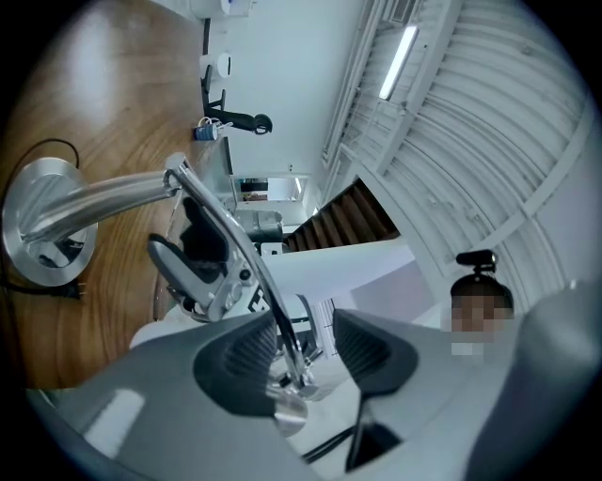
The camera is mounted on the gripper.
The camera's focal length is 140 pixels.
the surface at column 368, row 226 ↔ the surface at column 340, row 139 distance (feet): 6.5
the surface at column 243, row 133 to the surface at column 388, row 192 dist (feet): 9.0
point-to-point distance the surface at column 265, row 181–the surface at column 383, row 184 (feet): 8.7
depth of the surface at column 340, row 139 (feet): 8.4
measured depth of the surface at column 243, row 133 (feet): 7.3
